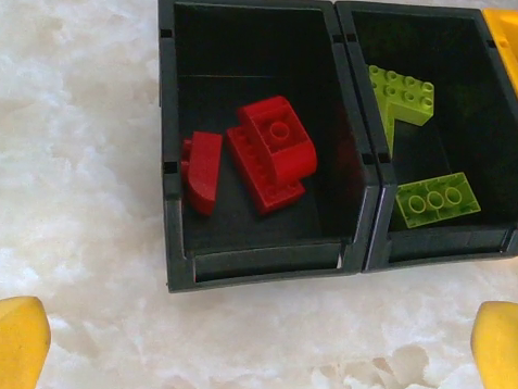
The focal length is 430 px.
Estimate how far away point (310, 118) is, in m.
0.32
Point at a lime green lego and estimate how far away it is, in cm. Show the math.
Location: (445, 197)
Edges: (431, 178), (442, 219)
Apparent span = √((442 - 431)² + (219 - 178)²) = 42 px
Real span ≈ 3.1 cm
Depth = focal length × real span / apparent span = 430 × 3.1 / 42 = 31.7 cm
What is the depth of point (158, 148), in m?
0.31
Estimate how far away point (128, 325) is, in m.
0.26
